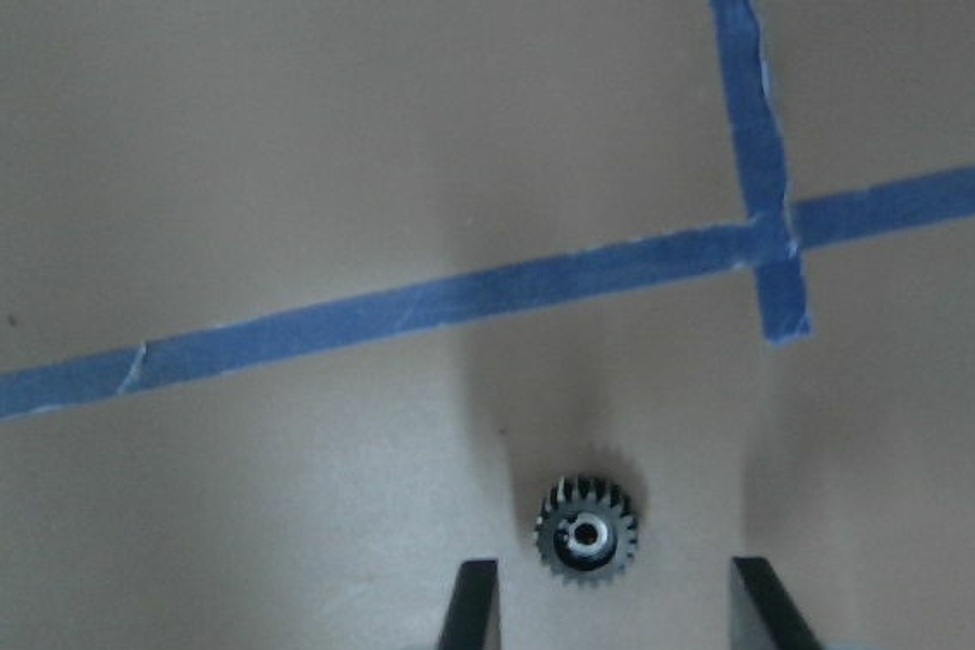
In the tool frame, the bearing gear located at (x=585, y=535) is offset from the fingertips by 5 millimeters to the left, 12 millimeters up and 10 millimeters forward.
